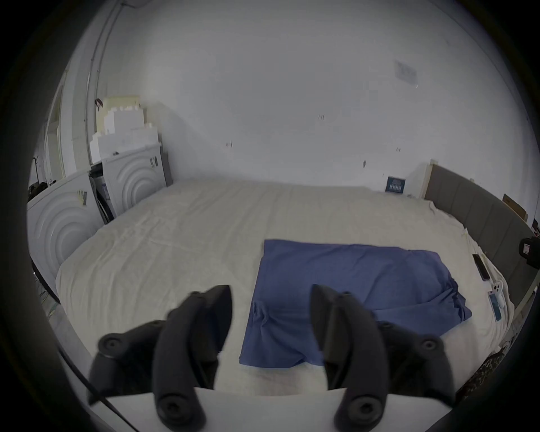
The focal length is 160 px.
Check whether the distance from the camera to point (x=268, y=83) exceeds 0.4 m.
yes

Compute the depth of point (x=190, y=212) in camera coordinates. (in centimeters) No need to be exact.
~66 cm

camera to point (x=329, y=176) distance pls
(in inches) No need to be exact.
~42 in

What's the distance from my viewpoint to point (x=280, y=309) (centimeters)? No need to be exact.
~30 cm

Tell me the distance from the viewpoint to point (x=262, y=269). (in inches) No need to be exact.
~15 in

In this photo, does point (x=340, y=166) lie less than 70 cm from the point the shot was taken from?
no

